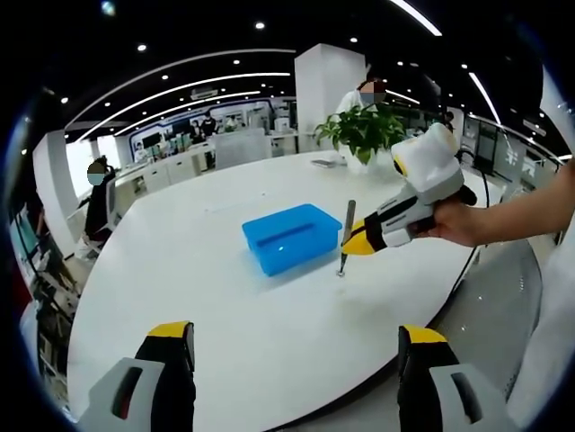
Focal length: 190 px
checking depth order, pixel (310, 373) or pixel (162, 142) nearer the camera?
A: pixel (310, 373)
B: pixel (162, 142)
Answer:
A
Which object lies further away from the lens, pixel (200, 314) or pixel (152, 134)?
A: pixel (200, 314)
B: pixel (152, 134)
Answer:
B
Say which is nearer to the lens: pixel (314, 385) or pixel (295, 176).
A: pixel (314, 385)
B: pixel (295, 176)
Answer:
A
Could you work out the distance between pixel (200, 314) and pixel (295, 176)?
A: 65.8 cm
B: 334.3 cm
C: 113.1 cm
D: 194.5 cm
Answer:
A
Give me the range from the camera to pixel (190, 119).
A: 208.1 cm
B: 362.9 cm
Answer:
B
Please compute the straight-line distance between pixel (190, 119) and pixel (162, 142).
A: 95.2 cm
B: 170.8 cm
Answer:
A
